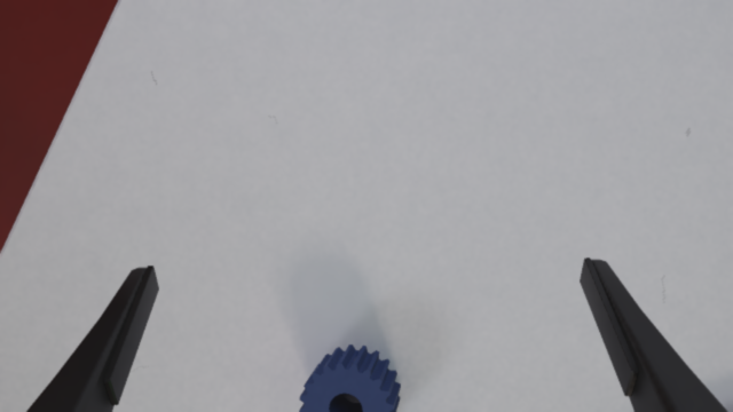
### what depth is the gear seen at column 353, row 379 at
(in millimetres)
198

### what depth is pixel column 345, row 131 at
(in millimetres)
206

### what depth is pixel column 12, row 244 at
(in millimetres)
230

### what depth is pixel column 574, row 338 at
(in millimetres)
203

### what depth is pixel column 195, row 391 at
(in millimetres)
225

